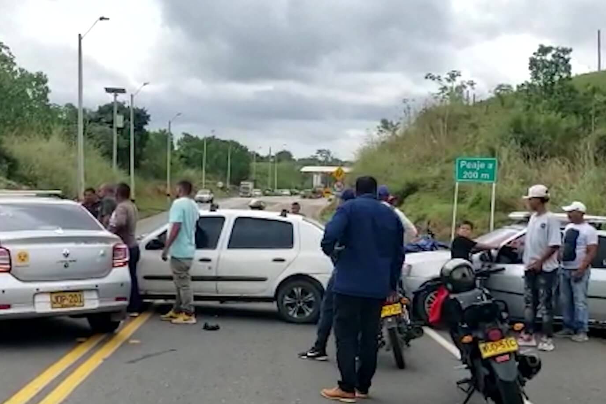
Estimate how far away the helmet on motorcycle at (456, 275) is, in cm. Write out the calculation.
Endpoints: (440, 276), (476, 276)
Real size ≈ 28.2 cm
Apparent size = 476 - 440 = 36 px
Focal length ≈ 930 px
Depth = focal length · real size / apparent size = 930 · 28.2 / 36 = 728.5 cm
